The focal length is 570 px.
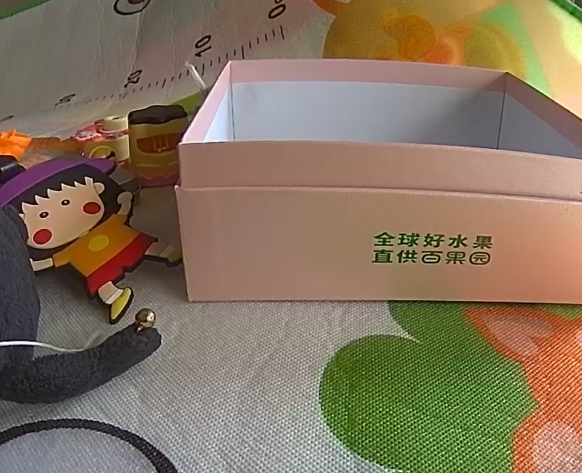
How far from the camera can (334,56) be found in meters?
0.534

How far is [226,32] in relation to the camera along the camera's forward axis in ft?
2.042

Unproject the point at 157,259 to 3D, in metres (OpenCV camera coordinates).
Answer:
(-0.062, 0.010, 0.264)

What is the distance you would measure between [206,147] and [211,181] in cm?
1.4

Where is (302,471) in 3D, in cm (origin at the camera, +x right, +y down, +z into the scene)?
(0.4, 6.8, 15.8)

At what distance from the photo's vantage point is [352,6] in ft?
1.748

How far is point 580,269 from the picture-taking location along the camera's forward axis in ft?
0.751

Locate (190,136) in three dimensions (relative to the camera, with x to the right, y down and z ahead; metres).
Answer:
(-0.040, -0.041, 0.228)

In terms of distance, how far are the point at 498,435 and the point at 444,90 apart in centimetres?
27.7

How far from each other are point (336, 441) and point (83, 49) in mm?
732

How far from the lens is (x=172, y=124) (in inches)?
13.92

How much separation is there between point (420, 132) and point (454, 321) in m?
0.205

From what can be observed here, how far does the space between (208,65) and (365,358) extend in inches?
19.31

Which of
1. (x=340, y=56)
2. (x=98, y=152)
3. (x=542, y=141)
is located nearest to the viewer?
(x=542, y=141)

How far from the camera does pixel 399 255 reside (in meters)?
0.226

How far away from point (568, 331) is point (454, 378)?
67 millimetres

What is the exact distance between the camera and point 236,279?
0.760 ft

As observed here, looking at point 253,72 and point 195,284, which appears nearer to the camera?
point 195,284

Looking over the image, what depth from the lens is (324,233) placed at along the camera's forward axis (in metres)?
0.222

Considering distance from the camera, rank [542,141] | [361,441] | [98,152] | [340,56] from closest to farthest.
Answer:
1. [361,441]
2. [542,141]
3. [98,152]
4. [340,56]

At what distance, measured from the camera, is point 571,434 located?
17.0cm

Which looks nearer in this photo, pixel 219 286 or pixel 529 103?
pixel 219 286

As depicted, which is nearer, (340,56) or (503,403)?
(503,403)
